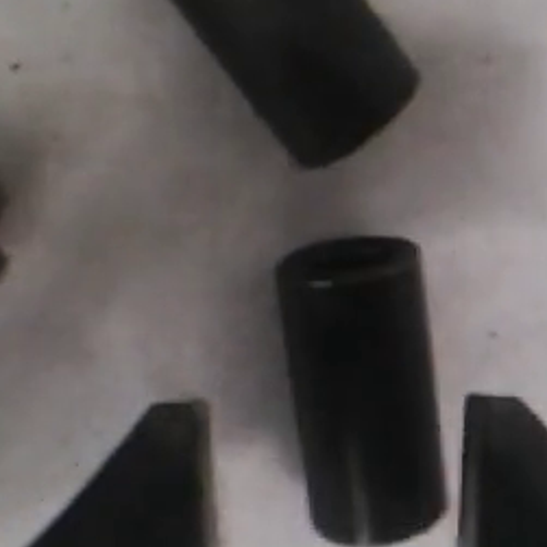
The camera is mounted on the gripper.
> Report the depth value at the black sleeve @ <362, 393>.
About 12.6 cm
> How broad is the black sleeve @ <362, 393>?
About 1.7 cm
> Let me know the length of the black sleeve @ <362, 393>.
About 3.8 cm
